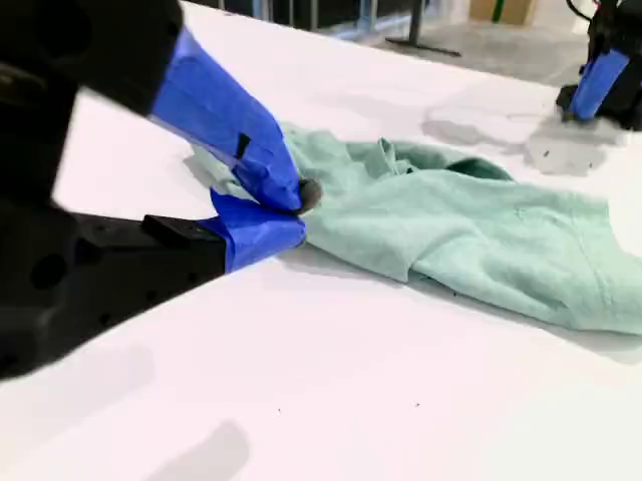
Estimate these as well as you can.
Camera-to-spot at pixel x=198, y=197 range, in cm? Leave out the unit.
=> 28.7
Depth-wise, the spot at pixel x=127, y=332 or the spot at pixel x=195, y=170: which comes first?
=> spot at pixel x=127, y=332
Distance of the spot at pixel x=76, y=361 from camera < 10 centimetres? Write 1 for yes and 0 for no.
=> 0
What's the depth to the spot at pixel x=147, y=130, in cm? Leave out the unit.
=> 36.9
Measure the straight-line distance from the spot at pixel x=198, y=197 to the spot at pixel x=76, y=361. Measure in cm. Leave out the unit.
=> 13.5
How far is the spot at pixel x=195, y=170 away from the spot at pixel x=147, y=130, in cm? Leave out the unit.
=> 8.9
